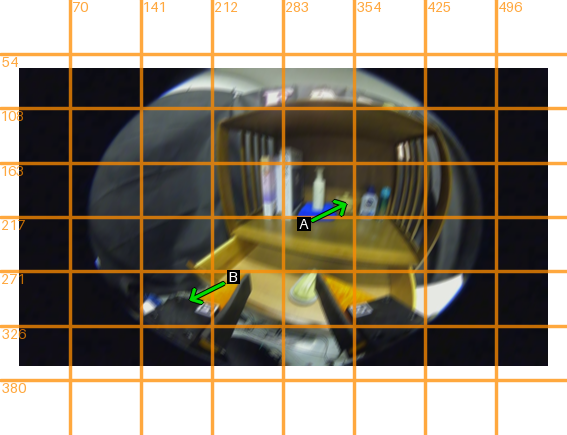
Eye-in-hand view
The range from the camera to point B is 63 millimeters.
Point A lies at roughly 443 millimeters from the camera.
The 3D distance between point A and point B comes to 488 millimeters.
